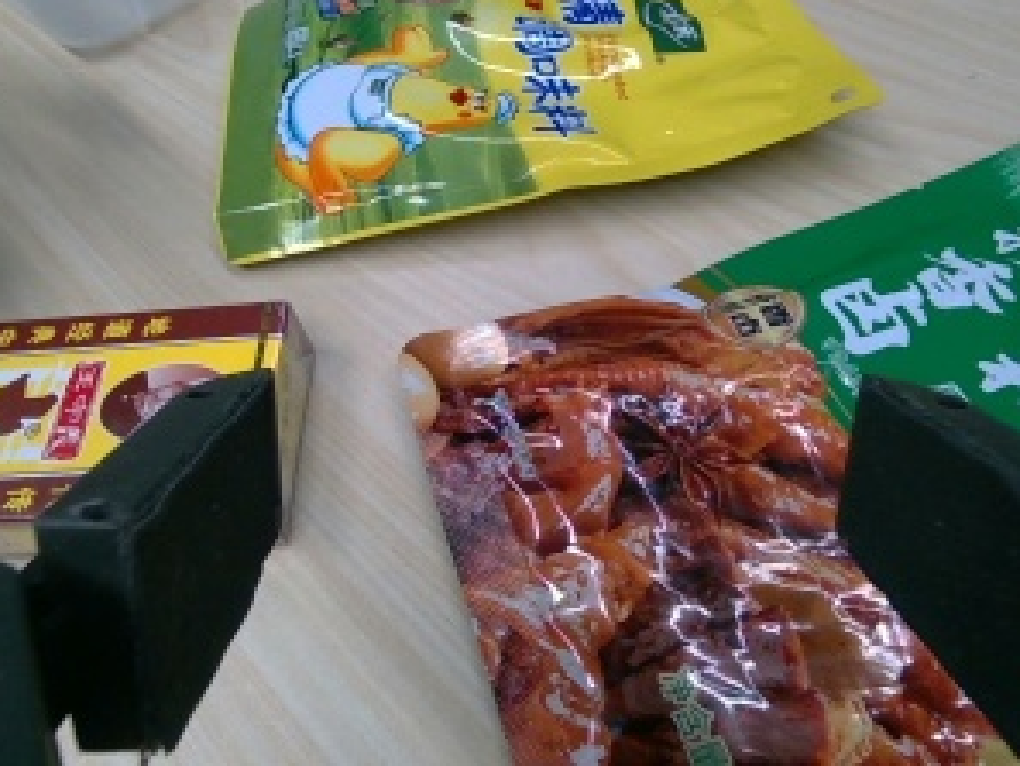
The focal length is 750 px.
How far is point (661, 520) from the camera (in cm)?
16.6
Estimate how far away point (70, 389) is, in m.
0.187
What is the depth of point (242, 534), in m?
0.084
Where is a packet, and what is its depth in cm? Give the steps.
Pixel: (458, 84)
Edges: (227, 133), (798, 11)
Size in pixels = √((798 − 227)² + (133 − 11)²) = 584 px
Real size ≈ 20.0 cm
Distance = focal length × real size ÷ size in pixels = 750 × 20.0 ÷ 584 = 25.7 cm
